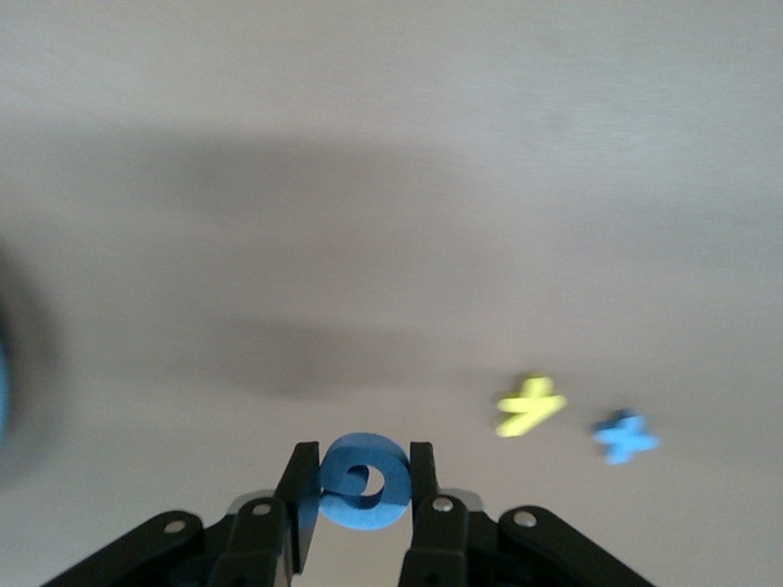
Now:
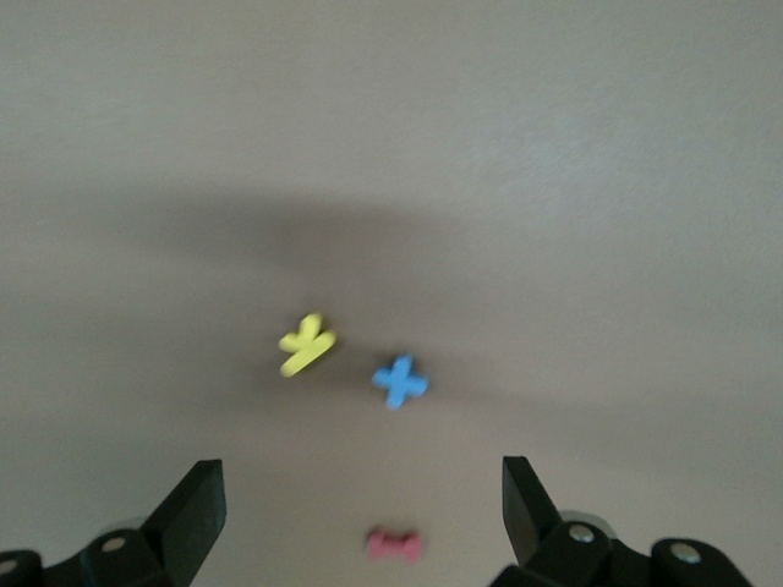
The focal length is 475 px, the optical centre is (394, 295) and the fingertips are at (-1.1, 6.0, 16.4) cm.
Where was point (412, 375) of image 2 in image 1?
[641, 430]
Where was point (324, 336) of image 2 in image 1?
[553, 399]
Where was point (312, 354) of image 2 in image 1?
[542, 415]
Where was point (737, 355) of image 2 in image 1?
out of view
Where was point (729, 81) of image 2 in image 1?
out of view
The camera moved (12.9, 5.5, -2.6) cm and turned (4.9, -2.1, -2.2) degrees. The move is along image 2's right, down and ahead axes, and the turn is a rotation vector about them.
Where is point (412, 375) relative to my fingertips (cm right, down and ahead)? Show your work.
Same point in image 1: (641, 430)
Lens distortion: small
Corrected for the turn = (641, 430) rotated by (-4.9, 2.1, 2.2) degrees = (665, 489)
Shift in x = 665 - 412 = 253 px
Pixels from centre = 665 - 394 = 271 px
Depth = (focal length × move right - pixels from centre × move ahead) / shift = (475 × 12.9 - 271 × (-2.6)) / 253 = (6127.5 - (-704.6)) / 253 = 6832.1 / 253 = 27.0 cm
Right of the camera = (x - centre x) × depth / focal length = (412 - 394) × 27.0 / 475 = 1.0 cm
Down from the camera = (y - centre y) × depth / focal length = (375 - 295) × 27.0 / 475 = 4.5 cm
From the fingertips = (right, down, depth) - fingertips = (1.0, 4.5, 27.0) - (-1.1, 6.0, 16.4) = (2.1, -1.5, 10.6) cm
Would the fingertips close on that exact spot? no
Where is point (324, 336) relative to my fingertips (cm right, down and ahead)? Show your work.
Same point in image 1: (553, 399)
Lens distortion: small
Corrected for the turn = (553, 399) rotated by (-4.9, 2.1, 2.2) degrees = (572, 451)
Shift in x = 572 - 324 = 248 px
Pixels from centre = 572 - 394 = 178 px
Depth = (focal length × move right - pixels from centre × move ahead) / shift = (475 × 12.9 - 178 × (-2.6)) / 248 = (6127.5 - (-462.8)) / 248 = 6590.3 / 248 = 26.6 cm
Right of the camera = (x - centre x) × depth / focal length = (324 - 394) × 26.6 / 475 = -3.9 cm
Down from the camera = (y - centre y) × depth / focal length = (336 - 295) × 26.6 / 475 = 2.3 cm
From the fingertips = (right, down, depth) - fingertips = (-3.9, 2.3, 26.6) - (-1.1, 6.0, 16.4) = (-2.8, -3.7, 10.2) cm
Would the fingertips close on that exact spot? no
